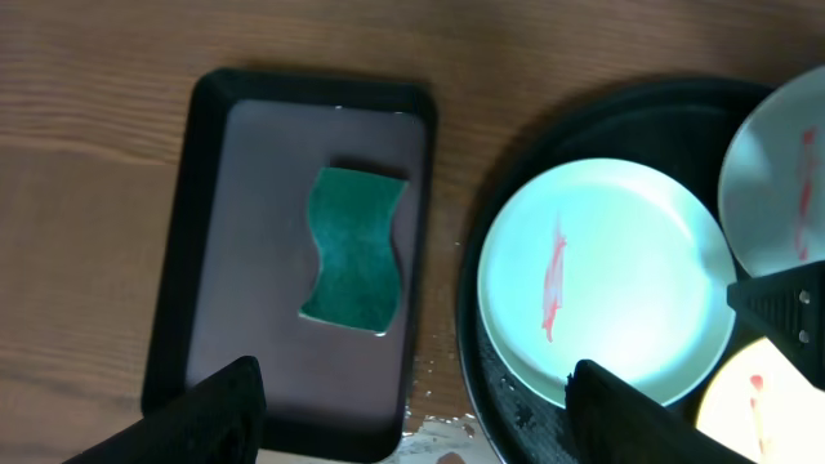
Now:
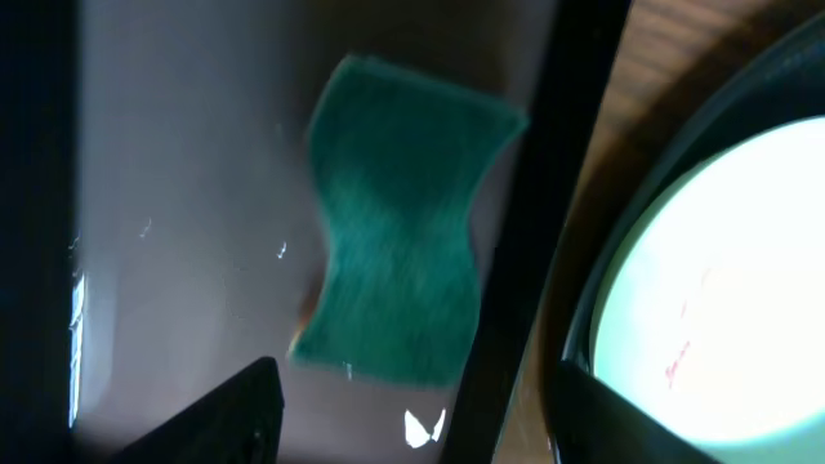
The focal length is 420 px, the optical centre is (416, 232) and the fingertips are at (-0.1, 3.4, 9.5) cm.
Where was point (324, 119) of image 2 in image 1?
[312, 194]
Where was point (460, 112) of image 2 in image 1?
[375, 182]
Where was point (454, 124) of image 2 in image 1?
[370, 189]
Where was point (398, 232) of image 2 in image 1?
[348, 242]
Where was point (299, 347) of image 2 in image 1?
[302, 309]
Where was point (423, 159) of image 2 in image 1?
[358, 206]
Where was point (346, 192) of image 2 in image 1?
[323, 226]
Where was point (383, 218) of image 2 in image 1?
[341, 236]
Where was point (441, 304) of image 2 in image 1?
[375, 280]
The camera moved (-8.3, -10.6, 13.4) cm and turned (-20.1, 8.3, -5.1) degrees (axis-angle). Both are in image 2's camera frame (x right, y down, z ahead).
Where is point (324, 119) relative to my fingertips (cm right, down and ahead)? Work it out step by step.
Match in image 1: (312, 194)
Lens distortion: small
With the camera's turn undone = (312, 194) rotated by (20.1, -8.3, 5.1) degrees = (240, 13)
Parallax in y = 13 - 119 = -106 px
Pixels from centre = 13 - 232 = -219 px
Depth = (focal length * move down - pixels from centre * move ahead) / parallax = (420 * (-10.6) - (-219) * 13.4) / (-106) = (-4452 - (-2934.6)) / (-106) = -1517.4 / (-106) = 14.3 cm
Right of the camera = (x - centre x) * depth / focal length = (324 - 416) * 14.3 / 420 = -3.1 cm
Down from the camera = (y - centre y) * depth / focal length = (119 - 232) * 14.3 / 420 = -3.8 cm
From the fingertips = (right, down, depth) - fingertips = (-3.1, -3.8, 14.3) - (-0.1, 3.4, 9.5) = (-3.0, -7.2, 4.8) cm
Between the fingers? no
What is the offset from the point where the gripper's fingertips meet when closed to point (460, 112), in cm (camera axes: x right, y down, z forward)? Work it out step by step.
Match in image 1: (375, 182)
Lens distortion: small
With the camera's turn undone = (375, 182) rotated by (20.1, -8.3, 5.1) degrees = (316, 8)
Parallax in x = 316 - 460 = -144 px
Pixels from centre = 316 - 416 = -100 px
Depth = (focal length * move right - pixels from centre * move ahead) / parallax = (420 * (-8.3) - (-100) * 13.4) / (-144) = (-3486 - (-1340)) / (-144) = -2146 / (-144) = 14.9 cm
Right of the camera = (x - centre x) * depth / focal length = (460 - 416) * 14.9 / 420 = 1.6 cm
Down from the camera = (y - centre y) * depth / focal length = (112 - 232) * 14.9 / 420 = -4.3 cm
From the fingertips = (right, down, depth) - fingertips = (1.6, -4.3, 14.9) - (-0.1, 3.4, 9.5) = (1.7, -7.7, 5.4) cm
Between the fingers? no
